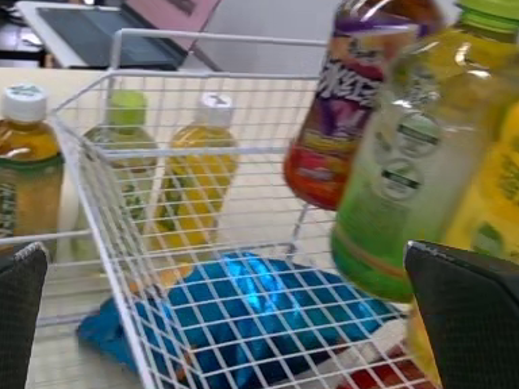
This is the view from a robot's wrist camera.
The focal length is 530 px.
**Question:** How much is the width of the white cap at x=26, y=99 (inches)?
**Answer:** 1.1 in.

